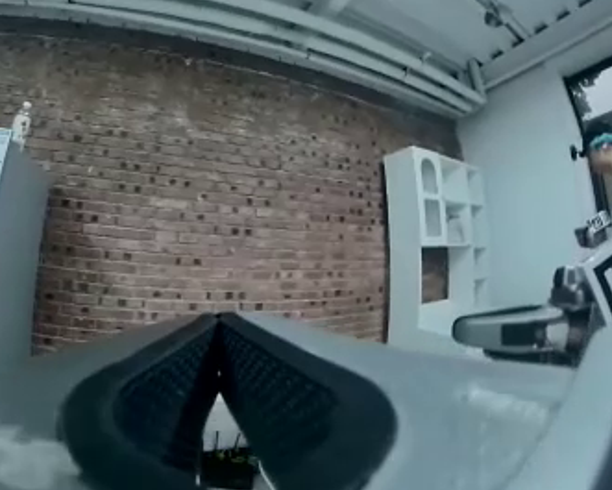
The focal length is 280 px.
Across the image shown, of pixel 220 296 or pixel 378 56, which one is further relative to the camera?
pixel 378 56

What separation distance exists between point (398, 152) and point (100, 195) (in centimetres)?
183.4

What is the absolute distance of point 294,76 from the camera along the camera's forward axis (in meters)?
1.687

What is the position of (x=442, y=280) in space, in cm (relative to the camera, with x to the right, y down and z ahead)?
(107.3, 29.9, 230.9)

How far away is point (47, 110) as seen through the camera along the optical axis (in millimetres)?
881

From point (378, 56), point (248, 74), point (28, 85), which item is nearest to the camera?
point (28, 85)

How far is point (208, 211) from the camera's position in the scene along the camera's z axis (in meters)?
1.378

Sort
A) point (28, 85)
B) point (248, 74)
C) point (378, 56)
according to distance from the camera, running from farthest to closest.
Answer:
1. point (378, 56)
2. point (248, 74)
3. point (28, 85)

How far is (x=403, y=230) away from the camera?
1874 mm

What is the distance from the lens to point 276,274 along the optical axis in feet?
5.222

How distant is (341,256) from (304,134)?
2.605ft

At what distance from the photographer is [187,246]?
1.326 m

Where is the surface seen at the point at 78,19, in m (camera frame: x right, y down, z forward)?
(-1.256, -1.296, 0.891)

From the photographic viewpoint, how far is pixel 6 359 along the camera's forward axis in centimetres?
62.8

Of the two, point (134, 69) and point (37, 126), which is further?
point (134, 69)

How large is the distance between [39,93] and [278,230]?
5.092 feet

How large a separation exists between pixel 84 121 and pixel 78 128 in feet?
0.167

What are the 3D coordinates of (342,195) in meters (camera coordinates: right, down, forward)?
(0.243, -0.313, 1.846)

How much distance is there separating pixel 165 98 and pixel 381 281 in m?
1.799

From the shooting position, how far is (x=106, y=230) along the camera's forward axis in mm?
1104

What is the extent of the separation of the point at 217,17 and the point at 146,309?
161.3 cm

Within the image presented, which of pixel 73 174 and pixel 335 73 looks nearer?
pixel 73 174

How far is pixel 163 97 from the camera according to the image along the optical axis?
4.011 ft
